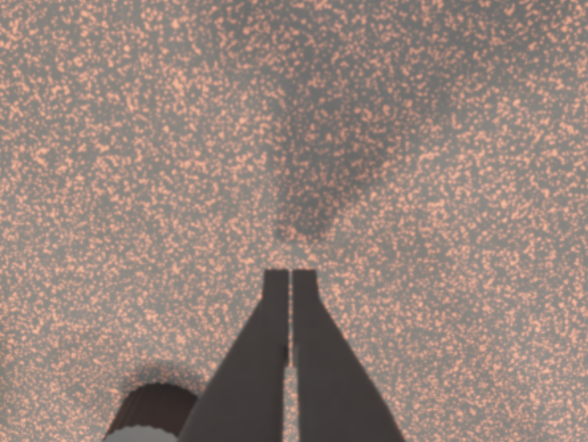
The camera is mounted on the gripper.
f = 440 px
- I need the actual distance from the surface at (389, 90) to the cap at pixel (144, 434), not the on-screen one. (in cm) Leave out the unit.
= 15.2
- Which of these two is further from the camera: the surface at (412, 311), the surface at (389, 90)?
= surface at (412, 311)
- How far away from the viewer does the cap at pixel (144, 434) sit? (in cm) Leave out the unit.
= 16.4
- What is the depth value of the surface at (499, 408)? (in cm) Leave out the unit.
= 18.6
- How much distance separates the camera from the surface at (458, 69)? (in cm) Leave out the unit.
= 14.3
